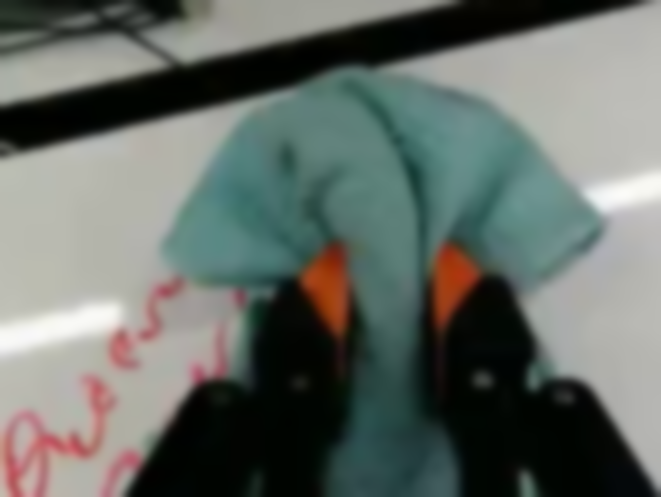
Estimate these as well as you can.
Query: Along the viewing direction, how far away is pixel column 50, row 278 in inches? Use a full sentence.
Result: In camera coordinates, pixel column 50, row 278 has a depth of 9.3 inches.
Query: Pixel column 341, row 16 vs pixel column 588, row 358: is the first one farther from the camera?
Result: Yep
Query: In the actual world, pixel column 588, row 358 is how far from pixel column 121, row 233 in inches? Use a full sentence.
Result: The segment joining pixel column 588, row 358 and pixel column 121, row 233 has a length of 7.9 inches.
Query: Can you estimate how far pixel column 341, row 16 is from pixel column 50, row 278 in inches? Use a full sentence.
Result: The Euclidean distance from pixel column 50, row 278 to pixel column 341, row 16 measures 7.2 inches.
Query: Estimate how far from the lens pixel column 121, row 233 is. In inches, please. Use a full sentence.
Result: The depth of pixel column 121, row 233 is 9.4 inches.
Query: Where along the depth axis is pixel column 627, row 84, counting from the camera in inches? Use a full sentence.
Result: The camera is separated from pixel column 627, row 84 by 9.0 inches.
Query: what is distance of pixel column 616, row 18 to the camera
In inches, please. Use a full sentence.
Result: The distance between the camera and pixel column 616, row 18 comes out to 9.5 inches.
